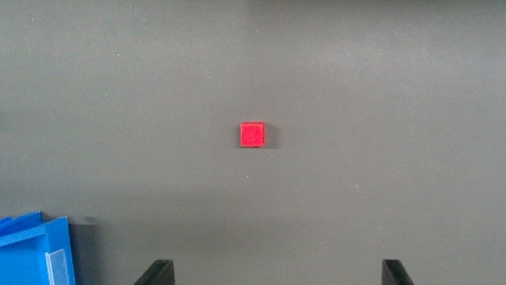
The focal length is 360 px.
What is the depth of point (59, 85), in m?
0.592
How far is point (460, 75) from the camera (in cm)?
58.7
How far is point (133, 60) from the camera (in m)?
0.585
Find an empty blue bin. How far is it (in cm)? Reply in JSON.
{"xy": [31, 279], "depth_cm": 63.0}
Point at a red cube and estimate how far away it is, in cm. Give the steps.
Position in the image: (253, 134)
Edges: (253, 122), (253, 147)
Apparent size = 147 - 122 = 25 px
Physical size ≈ 4.0 cm
Depth = focal length × physical size / apparent size = 360 × 4.0 / 25 = 57.6 cm
